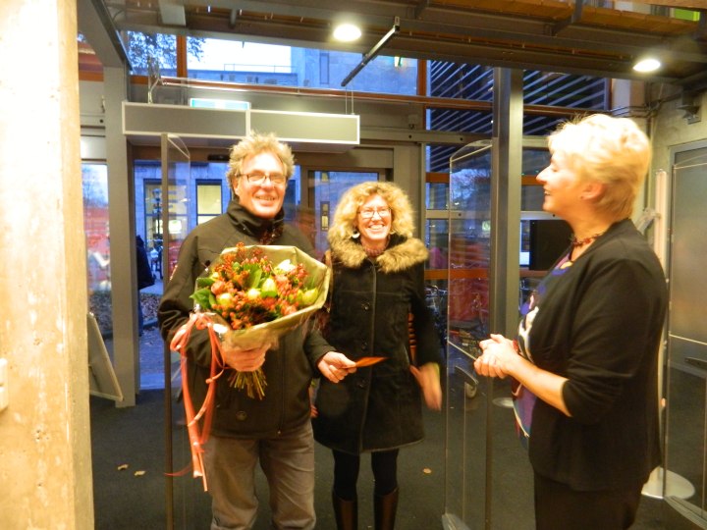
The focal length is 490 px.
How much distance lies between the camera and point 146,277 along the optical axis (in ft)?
14.9

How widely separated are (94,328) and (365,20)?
2.22 metres

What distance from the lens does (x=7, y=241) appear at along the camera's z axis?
4.34ft

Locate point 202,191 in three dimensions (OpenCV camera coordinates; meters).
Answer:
(-1.48, -0.72, 4.84)

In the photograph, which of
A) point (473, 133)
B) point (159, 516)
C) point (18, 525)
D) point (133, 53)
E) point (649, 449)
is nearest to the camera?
point (649, 449)

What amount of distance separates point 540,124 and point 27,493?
18.5 ft

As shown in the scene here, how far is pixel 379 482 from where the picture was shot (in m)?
2.00

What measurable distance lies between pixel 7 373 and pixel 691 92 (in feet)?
17.8

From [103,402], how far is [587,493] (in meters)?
4.24

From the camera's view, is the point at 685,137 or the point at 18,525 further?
the point at 685,137

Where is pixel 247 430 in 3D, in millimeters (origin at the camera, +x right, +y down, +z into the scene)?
(-340, 533, 1590)

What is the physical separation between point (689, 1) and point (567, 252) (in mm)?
1550

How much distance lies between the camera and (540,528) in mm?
1258

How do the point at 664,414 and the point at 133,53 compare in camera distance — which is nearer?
the point at 664,414

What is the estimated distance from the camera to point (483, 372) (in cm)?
138

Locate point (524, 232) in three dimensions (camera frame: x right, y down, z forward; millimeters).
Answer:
(1832, -352, 5277)

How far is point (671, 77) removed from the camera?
4301mm

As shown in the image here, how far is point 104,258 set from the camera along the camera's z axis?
4438 mm

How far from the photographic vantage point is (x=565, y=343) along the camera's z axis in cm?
117

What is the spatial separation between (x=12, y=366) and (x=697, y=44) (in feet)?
14.0

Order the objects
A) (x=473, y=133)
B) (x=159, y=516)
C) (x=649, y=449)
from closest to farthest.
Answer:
(x=649, y=449) → (x=159, y=516) → (x=473, y=133)

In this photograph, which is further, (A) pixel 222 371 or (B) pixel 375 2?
(B) pixel 375 2

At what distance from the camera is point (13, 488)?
1371mm
